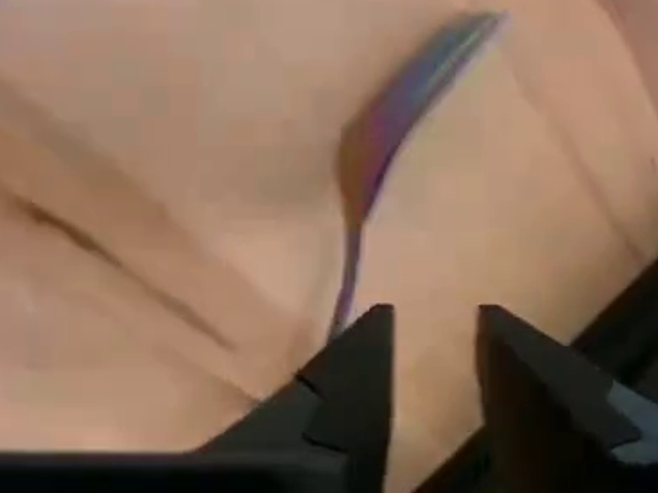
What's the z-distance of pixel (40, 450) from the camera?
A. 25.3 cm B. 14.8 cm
B

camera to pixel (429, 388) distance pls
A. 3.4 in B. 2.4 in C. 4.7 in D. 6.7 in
D

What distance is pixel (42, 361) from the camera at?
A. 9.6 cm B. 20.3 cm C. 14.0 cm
C

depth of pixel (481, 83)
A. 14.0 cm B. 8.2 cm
A

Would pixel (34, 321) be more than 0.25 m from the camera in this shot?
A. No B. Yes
A

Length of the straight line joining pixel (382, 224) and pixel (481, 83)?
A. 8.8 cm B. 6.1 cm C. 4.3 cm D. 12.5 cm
C

